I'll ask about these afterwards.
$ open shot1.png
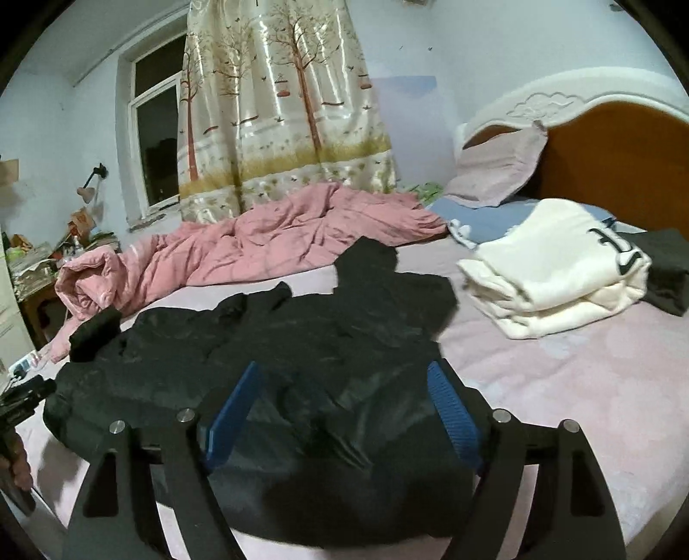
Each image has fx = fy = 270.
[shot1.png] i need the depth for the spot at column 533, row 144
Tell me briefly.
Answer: About 60.2 centimetres from the camera.
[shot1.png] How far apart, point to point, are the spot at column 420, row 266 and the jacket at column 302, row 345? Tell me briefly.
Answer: approx 34.4 centimetres
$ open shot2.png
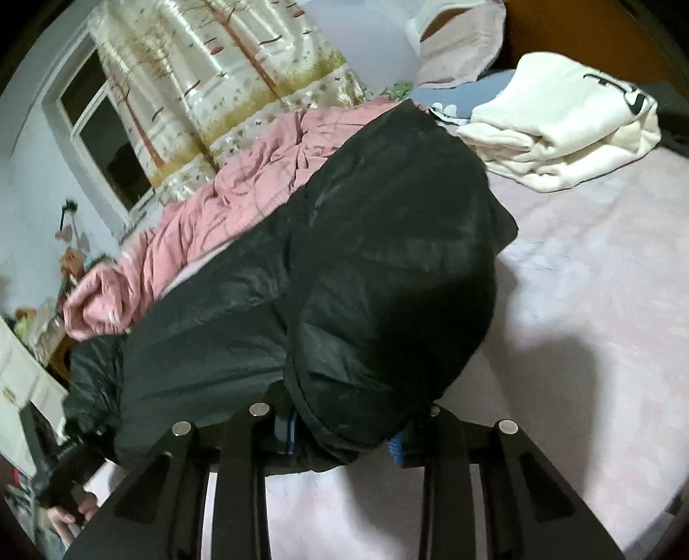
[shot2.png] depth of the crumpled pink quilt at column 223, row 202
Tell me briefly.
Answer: Roughly 73.2 centimetres from the viewpoint.
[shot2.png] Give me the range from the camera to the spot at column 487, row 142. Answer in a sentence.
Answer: The spot at column 487, row 142 sits about 24.5 centimetres away.
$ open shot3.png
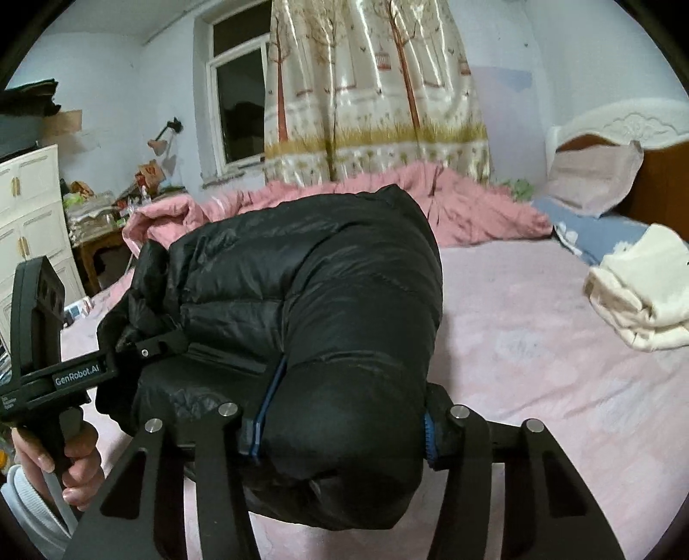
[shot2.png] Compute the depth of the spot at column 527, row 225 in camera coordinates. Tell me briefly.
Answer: 18.1 centimetres from the camera.
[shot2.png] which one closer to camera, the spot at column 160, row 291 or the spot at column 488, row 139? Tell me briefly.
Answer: Going with the spot at column 488, row 139.
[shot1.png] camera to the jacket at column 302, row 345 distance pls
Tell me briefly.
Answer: 32.8 centimetres.
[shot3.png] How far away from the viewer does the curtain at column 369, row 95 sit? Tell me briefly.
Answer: 103.3 centimetres, roughly.
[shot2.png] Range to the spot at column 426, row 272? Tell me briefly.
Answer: Looks like 7.1 centimetres.
